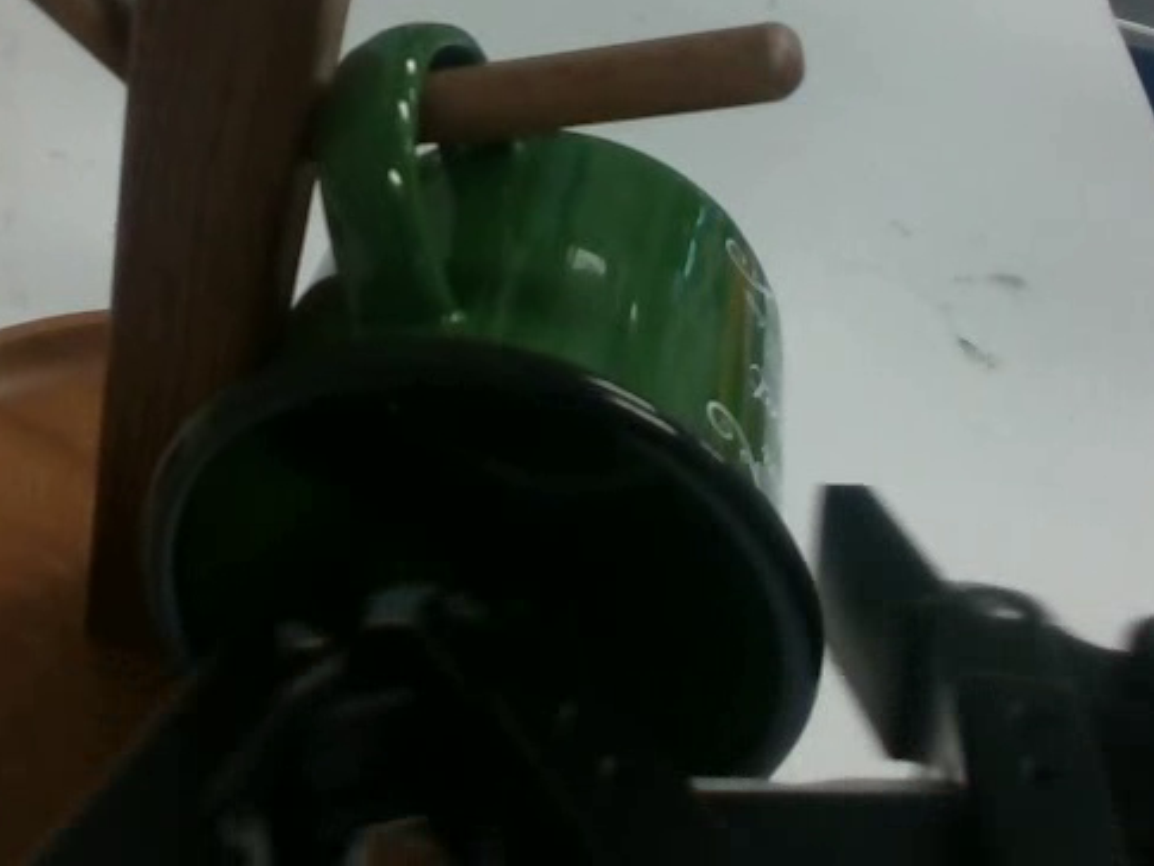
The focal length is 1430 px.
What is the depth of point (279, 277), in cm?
20.7
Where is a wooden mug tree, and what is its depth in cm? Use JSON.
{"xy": [239, 82], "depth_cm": 18.1}
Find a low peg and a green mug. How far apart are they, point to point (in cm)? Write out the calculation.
Low peg: pixel (617, 82), depth ≈ 17.3 cm
Green mug: pixel (617, 270), depth ≈ 19.8 cm
Gap across the image ≈ 2.2 cm
Depth gap = 19.8 − 17.3 = 2.5 cm
Distance = √(gap across the image² + depth gap²) = √(2.2² + 2.5²) = 3.3 cm
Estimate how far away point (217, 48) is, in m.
0.178
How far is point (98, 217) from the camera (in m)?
0.379
